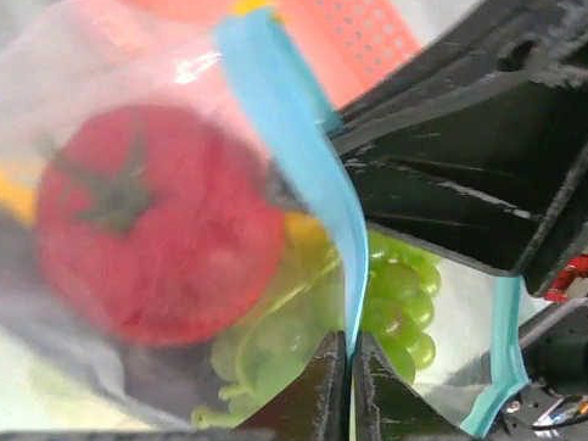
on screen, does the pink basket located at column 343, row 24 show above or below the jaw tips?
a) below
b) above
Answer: b
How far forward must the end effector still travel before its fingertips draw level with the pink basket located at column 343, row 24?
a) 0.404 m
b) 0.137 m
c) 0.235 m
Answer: a
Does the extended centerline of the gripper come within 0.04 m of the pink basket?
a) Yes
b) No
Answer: b
